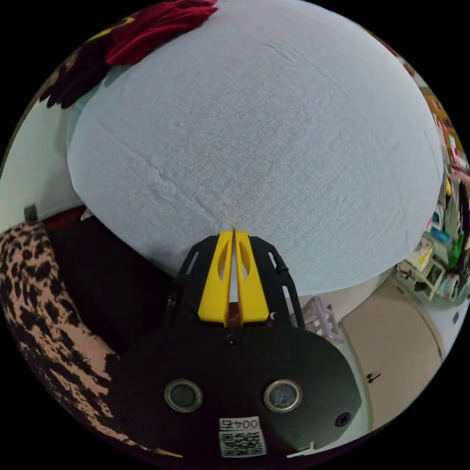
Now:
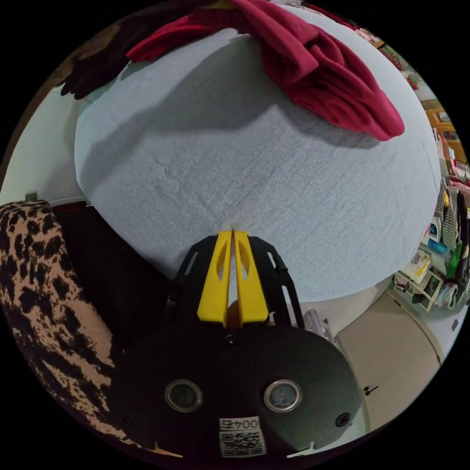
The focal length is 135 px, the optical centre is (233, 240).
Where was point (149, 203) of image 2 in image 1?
[147, 207]
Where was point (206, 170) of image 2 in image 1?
[201, 170]
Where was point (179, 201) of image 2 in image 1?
[177, 203]
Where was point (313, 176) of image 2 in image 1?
[313, 170]
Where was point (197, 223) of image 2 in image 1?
[196, 224]
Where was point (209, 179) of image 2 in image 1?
[206, 180]
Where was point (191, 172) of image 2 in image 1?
[186, 173]
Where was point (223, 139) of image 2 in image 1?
[217, 137]
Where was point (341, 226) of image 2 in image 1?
[342, 220]
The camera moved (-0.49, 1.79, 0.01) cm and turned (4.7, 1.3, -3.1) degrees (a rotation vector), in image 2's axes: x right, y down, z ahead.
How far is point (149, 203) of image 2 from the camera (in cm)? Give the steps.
In image 1: (147, 207)
Lens distortion: too large to triangulate
Depth by eye ≈ 23.2 cm
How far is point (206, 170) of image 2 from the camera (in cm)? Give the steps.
In image 1: (201, 170)
Lens distortion: too large to triangulate
Depth by eye ≈ 20.5 cm
